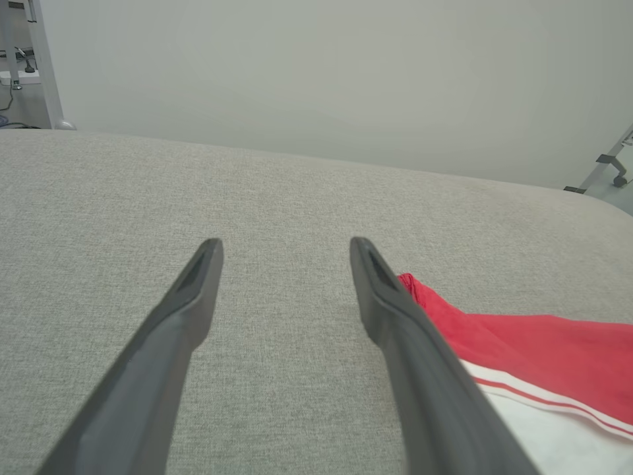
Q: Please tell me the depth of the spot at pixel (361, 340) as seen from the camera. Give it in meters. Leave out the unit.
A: 0.233
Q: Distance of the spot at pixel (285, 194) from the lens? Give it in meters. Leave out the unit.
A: 0.344
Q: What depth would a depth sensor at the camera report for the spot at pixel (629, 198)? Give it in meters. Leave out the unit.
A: 2.123
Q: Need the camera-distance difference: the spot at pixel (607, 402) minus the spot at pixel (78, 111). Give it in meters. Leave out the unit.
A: -0.327
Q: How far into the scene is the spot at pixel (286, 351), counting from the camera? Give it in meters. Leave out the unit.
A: 0.212
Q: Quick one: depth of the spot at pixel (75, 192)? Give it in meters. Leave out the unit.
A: 0.268
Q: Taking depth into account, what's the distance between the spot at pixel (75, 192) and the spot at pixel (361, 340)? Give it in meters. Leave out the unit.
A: 0.279
